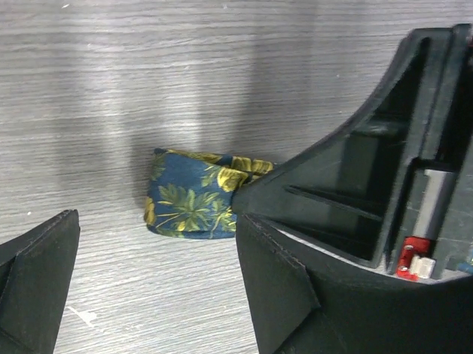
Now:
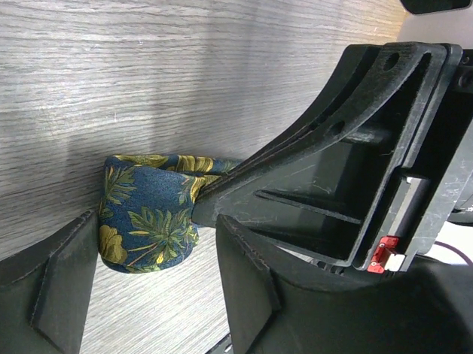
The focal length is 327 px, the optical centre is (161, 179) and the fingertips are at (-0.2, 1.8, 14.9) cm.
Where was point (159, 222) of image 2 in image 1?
[182, 197]
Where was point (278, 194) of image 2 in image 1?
[305, 189]
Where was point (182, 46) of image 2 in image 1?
[228, 66]
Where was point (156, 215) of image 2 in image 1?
[179, 191]
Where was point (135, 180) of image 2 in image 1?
[165, 163]
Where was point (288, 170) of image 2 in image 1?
[312, 165]
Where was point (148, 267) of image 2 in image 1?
[173, 232]
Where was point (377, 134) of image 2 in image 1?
[393, 125]
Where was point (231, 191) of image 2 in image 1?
[262, 185]
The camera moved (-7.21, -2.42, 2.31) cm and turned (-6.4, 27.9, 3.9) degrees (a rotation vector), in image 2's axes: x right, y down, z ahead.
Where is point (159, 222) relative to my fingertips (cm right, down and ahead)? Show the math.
Same point in image 1: (182, 197)
Lens distortion: small
With the camera's turn undone = (182, 197) rotated by (6.4, -27.9, -3.9) degrees = (14, 164)
Disparity in x = 14 − 159 = -145 px
Pixels from centre = 14 − 161 = -147 px
Depth = (focal length × move right − pixels from centre × move ahead) / disparity = (327 × (-7.21) − (-147) × 2.31) / (-145) = (-2357.67 − (-339.57)) / (-145) = -2018.1 / (-145) = 13.9 cm
Right of the camera = (x − centre x) × depth / focal length = (159 − 161) × 13.9 / 327 = -0.1 cm
Down from the camera = (y − centre y) × depth / focal length = (222 − 179) × 13.9 / 327 = 1.8 cm
Offset = (right, down, depth) − fingertips = (-0.1, 1.8, 13.9) − (-0.2, 1.8, 14.9) = (0.1, 0.0, -1.0) cm
Between the fingers? yes
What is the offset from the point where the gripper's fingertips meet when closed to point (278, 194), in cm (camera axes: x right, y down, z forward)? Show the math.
Same point in image 1: (305, 189)
Lens distortion: small
With the camera's turn undone = (305, 189) rotated by (6.4, -27.9, -3.9) degrees = (137, 149)
Disparity in x = 137 − 278 = -141 px
Pixels from centre = 137 − 161 = -24 px
Depth = (focal length × move right − pixels from centre × move ahead) / disparity = (327 × (-7.21) − (-24) × 2.31) / (-141) = (-2357.67 − (-55.44)) / (-141) = -2302.23 / (-141) = 16.3 cm
Right of the camera = (x − centre x) × depth / focal length = (278 − 161) × 16.3 / 327 = 5.8 cm
Down from the camera = (y − centre y) × depth / focal length = (194 − 179) × 16.3 / 327 = 0.7 cm
Offset = (right, down, depth) − fingertips = (5.8, 0.7, 16.3) − (-0.2, 1.8, 14.9) = (6.0, -1.1, 1.4) cm
Between the fingers? no
